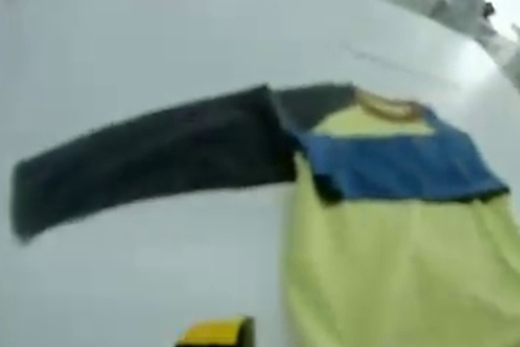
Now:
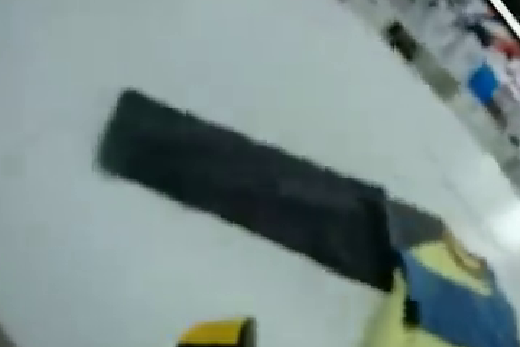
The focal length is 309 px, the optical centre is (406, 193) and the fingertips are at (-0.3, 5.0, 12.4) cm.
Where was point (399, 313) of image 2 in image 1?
[311, 194]
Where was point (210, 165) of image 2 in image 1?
[93, 169]
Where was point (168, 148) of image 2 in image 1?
[57, 179]
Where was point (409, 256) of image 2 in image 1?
[311, 135]
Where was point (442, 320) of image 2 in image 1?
[371, 180]
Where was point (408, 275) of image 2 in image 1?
[309, 153]
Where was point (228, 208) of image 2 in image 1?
[121, 193]
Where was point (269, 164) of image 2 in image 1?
[135, 134]
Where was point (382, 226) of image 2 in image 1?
[272, 121]
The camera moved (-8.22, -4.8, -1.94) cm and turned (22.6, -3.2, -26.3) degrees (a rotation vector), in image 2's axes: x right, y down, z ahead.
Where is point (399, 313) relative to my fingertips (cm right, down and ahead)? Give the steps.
Match in image 1: (311, 194)
Lens distortion: small
Without the rotation = (311, 194) rotated by (-22.6, 3.2, 26.3) degrees = (306, 275)
Disparity in x = 306 − 399 = -93 px
Pixels from centre = 306 − 406 = -100 px
Depth = (focal length × move right − pixels from centre × move ahead) ÷ disparity = (309 × (-8.22) − (-100) × (-1.94)) ÷ (-93) = (-2539.98 − 194) ÷ (-93) = -2733.98 ÷ (-93) = 29.4 cm
Right of the camera ≈ -0.7 cm
Down from the camera ≈ 12.0 cm
From the fingertips = (right, down, depth) − fingertips = (-0.7, 12.0, 29.4) − (-0.3, 5.0, 12.4) = (-0.4, 7.0, 17.0) cm
If I closed now, would that point be between the fingertips? no
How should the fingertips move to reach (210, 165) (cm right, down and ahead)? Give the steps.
Match in image 1: (93, 169)
Lens distortion: too large to triangulate
Depth ≈ 21.6 cm
Right of the camera ≈ -16.2 cm
Down from the camera ≈ -2.3 cm
From the fingertips = (right, down, depth) − fingertips = (-16.2, -2.3, 21.6) − (-0.3, 5.0, 12.4) = (-15.9, -7.3, 9.2) cm
If I closed now, would that point be between the fingertips? no
